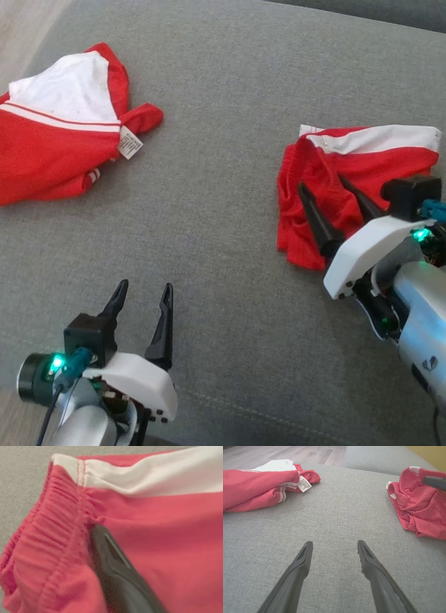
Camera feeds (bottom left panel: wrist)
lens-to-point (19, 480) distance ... 22.5 centimetres
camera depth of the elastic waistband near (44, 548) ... 8.7 centimetres
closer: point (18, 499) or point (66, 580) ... point (66, 580)
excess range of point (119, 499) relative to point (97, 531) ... 2.0 centimetres
